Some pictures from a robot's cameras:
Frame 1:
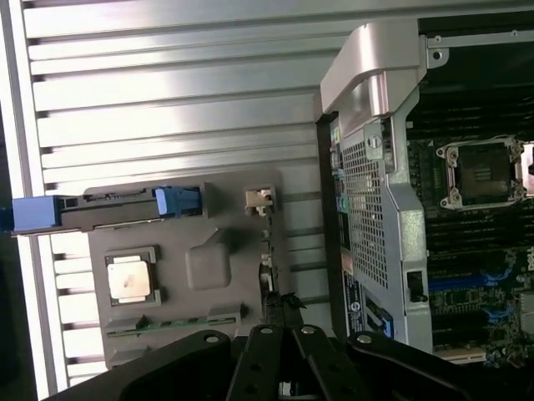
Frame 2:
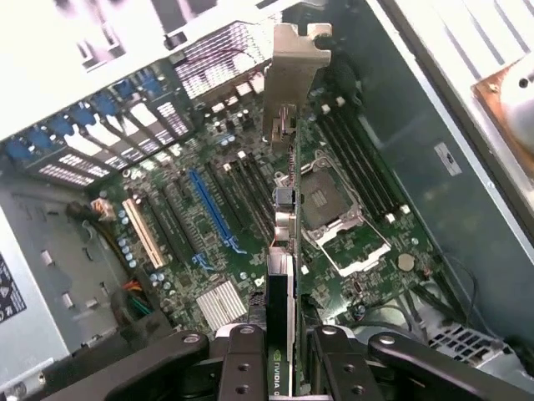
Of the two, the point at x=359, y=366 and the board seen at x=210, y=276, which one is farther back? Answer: board seen at x=210, y=276
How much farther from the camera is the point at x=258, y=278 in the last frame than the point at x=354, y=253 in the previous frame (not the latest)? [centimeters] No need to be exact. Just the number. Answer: 7
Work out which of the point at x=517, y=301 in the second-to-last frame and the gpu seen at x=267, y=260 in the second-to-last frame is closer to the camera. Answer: gpu seen at x=267, y=260 in the second-to-last frame
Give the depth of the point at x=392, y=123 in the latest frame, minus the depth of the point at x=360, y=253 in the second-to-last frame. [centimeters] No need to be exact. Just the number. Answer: 4
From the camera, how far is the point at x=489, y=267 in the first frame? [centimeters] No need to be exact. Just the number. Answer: 36
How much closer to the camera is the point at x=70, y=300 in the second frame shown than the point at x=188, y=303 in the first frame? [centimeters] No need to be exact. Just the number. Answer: 11
